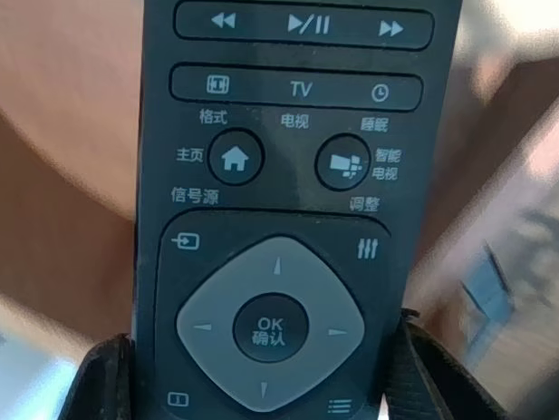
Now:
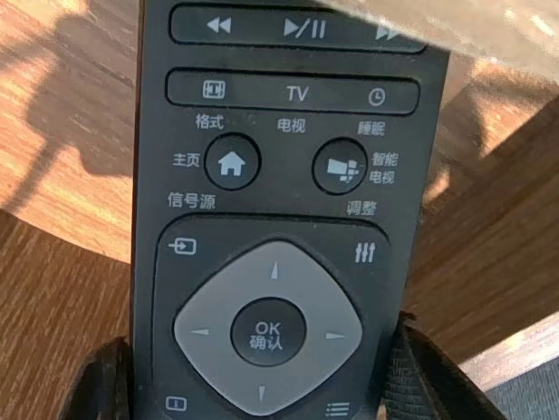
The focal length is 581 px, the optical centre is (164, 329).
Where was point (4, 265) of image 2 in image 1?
hidden
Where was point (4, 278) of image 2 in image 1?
hidden
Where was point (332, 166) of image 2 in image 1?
moved
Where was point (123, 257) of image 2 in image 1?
hidden
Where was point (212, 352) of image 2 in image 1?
moved
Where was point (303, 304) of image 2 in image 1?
moved
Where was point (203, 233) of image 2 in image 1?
moved
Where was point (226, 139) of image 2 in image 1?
moved
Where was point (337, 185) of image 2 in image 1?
moved
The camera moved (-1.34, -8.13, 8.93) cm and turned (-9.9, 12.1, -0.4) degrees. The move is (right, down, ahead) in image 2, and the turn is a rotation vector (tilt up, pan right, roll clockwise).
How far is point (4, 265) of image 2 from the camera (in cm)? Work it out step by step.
Same point in image 1: hidden, so can't triangulate
Estimated depth ~ 22.4 cm
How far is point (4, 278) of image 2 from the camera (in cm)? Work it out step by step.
Same point in image 1: hidden, so can't triangulate
Estimated depth ~ 22.2 cm
